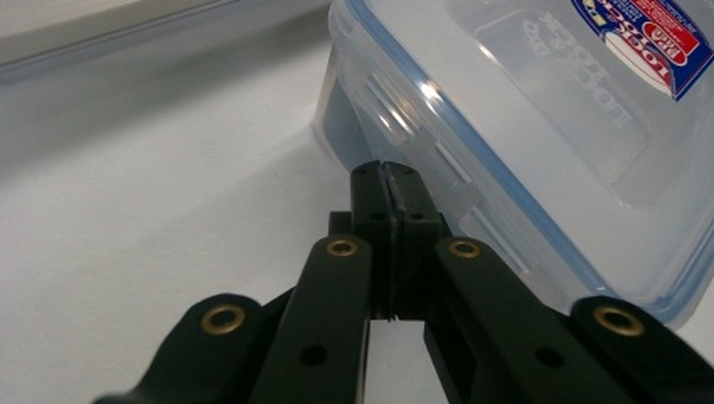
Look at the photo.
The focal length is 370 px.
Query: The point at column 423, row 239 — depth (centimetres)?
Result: 8.2
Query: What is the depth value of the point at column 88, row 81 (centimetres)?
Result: 13.2
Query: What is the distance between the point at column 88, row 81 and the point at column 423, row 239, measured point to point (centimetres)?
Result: 13.4
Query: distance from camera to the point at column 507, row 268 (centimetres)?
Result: 7.1
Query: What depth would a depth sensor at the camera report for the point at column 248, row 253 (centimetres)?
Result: 12.8
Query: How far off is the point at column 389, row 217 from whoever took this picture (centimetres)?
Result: 8.5
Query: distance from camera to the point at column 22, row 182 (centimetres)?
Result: 11.5
